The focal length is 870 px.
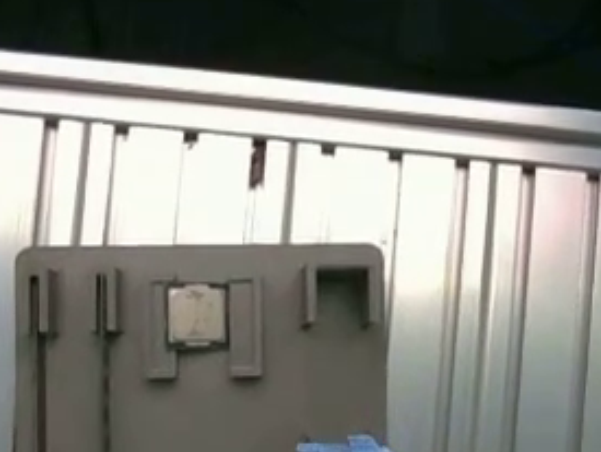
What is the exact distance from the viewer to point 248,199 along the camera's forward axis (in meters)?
0.511

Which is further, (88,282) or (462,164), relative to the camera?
(462,164)

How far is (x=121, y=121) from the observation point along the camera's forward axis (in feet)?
1.686

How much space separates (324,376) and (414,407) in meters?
0.057

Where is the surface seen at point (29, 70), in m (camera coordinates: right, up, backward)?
(-0.155, 0.088, -0.514)

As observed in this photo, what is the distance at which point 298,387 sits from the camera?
48.3 centimetres

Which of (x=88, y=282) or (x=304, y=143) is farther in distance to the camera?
(x=304, y=143)

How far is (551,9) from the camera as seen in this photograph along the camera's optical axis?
1.435 m

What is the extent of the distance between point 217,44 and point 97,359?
0.975 m

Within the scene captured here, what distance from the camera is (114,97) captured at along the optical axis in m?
0.518

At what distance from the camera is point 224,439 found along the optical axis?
0.476 metres

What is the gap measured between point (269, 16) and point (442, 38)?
0.274m

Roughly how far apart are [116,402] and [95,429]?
0.061 ft

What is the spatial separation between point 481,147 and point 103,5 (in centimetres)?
100.3

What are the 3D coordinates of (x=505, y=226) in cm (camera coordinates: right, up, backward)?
(12.2, -0.1, -51.6)

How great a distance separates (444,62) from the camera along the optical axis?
4.627ft

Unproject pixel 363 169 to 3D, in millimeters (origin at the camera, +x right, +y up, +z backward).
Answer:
(37, 32, -518)

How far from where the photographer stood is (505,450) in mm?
493

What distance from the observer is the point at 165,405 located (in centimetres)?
47.8

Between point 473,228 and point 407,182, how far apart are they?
47mm
